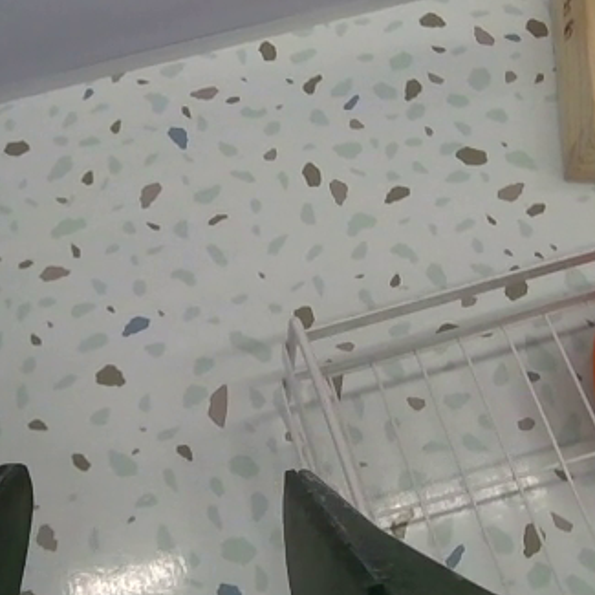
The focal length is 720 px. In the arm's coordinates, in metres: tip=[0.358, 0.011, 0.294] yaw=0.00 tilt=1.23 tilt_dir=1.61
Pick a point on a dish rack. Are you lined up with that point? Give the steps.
Dish rack: pixel (449, 412)
Going straight down, the gripper lands at: (231, 592)
Gap right in the image ≈ 0.136 m
Gap up in the image ≈ 0.104 m
Image right, in the arm's axes = (cos(yaw), sin(yaw)) = (cos(0.00), sin(0.00)) = (1.000, 0.000)
Image up, in the arm's axes = (-sin(yaw), cos(yaw)) = (0.000, 1.000)
Move = gap right * image right + gap up * image up = 0.136 * (1.000, 0.000) + 0.104 * (0.000, 1.000) = (0.136, 0.104) m
Goal = tip + move = (0.358, 0.011) + (0.136, 0.104) = (0.494, 0.115) m
Length of the move = sqrt(0.136^2 + 0.104^2) = 0.171 m
Lined up (within 0.02 m)? 0.171 >= 0.02, so no
